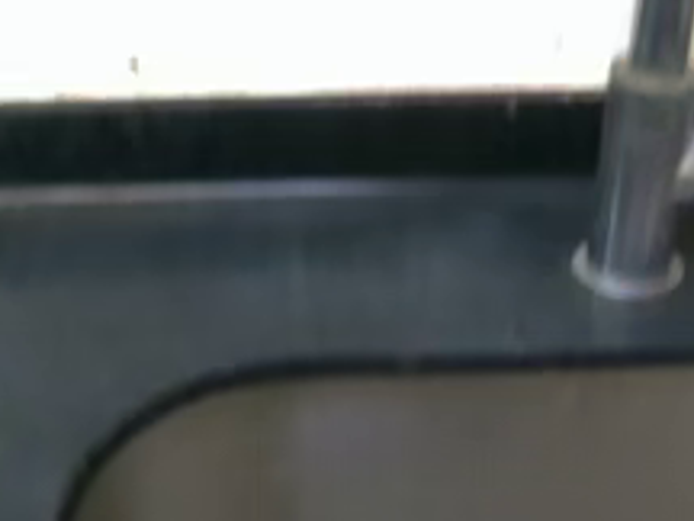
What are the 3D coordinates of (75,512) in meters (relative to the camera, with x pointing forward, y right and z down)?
(0.358, -0.092, 0.086)

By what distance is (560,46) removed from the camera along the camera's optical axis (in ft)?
1.663

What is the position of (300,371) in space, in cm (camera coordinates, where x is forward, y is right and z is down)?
(41.9, -1.8, 4.5)

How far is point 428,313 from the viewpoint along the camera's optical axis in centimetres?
44.0

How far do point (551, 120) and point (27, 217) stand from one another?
0.254m

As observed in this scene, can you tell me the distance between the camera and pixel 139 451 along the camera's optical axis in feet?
1.297

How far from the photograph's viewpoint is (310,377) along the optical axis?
41.9 centimetres

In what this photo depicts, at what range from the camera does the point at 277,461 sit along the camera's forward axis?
17.06 inches

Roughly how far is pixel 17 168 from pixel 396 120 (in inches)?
7.25

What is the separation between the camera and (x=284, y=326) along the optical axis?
440 mm

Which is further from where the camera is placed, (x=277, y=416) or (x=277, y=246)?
(x=277, y=246)

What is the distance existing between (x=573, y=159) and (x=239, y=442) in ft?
0.719

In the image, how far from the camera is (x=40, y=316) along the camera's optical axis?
0.455 metres

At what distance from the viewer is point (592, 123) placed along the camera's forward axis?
51.1 cm

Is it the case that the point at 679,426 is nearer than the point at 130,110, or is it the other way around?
the point at 679,426

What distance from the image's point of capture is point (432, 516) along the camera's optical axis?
451 mm

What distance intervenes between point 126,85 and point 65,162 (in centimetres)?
4.8

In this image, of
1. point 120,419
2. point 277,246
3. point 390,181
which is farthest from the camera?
point 390,181

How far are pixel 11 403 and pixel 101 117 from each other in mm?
161

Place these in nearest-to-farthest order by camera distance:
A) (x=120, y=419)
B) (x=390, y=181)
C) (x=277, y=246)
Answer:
1. (x=120, y=419)
2. (x=277, y=246)
3. (x=390, y=181)

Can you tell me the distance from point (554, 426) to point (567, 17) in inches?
7.70

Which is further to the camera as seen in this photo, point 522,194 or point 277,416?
point 522,194

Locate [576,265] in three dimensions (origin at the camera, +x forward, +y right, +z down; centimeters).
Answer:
(46.3, 10.2, 0.3)
